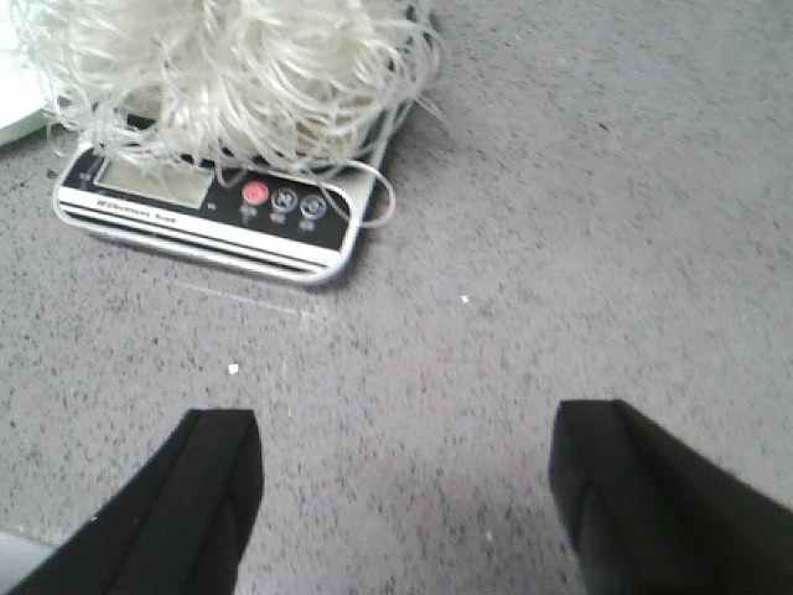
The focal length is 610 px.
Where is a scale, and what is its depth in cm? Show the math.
Pixel: (270, 223)
Edge pixels: (54, 201), (360, 229)
Size in pixels = sqrt((360 - 54)^2 + (229 - 201)^2) = 307 px
Actual size ≈ 14.7 cm
Distance from the camera = focal length * actual size / size in pixels = 610 * 14.7 / 307 = 29.2 cm
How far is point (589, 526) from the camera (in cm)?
9.0
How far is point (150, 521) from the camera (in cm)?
7.8
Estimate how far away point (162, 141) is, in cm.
29.5
